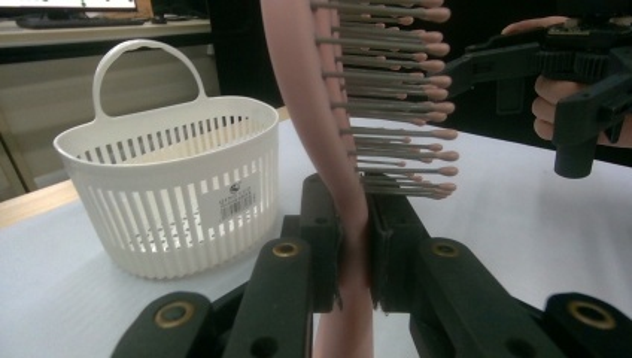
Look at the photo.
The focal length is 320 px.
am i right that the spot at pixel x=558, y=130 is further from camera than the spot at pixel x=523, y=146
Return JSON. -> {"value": false}
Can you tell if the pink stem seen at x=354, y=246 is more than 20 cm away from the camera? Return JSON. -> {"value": false}
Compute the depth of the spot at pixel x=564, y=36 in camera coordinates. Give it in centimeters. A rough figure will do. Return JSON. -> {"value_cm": 20}
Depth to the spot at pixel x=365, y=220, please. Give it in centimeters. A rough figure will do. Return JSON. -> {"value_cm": 8}
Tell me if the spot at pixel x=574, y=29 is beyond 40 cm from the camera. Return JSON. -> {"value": false}
